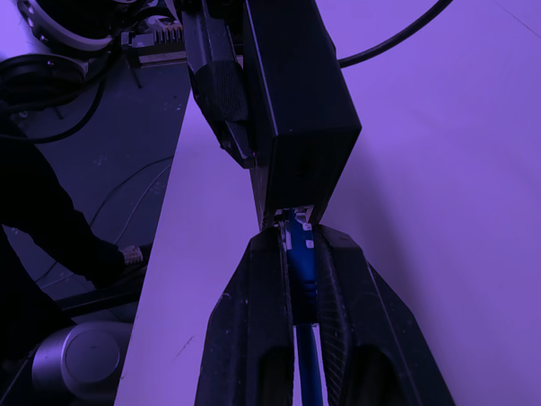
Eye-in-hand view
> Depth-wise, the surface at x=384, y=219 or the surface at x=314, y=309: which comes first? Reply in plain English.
The nearer to the camera, of the surface at x=384, y=219 and the surface at x=314, y=309, is the surface at x=314, y=309.
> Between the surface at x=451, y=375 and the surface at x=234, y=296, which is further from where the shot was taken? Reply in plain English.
Comparing the surface at x=234, y=296 with the surface at x=451, y=375, the object at greater depth is the surface at x=451, y=375.
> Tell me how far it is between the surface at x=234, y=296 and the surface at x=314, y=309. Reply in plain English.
Between the surface at x=234, y=296 and the surface at x=314, y=309, the distance is 25mm.
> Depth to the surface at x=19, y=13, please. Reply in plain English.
Relative to the camera, the surface at x=19, y=13 sits at a depth of 221mm.
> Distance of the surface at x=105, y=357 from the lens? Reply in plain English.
From the lens, the surface at x=105, y=357 is about 350mm away.
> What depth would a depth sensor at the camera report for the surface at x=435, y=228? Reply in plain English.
Relative to the camera, the surface at x=435, y=228 sits at a depth of 241mm.
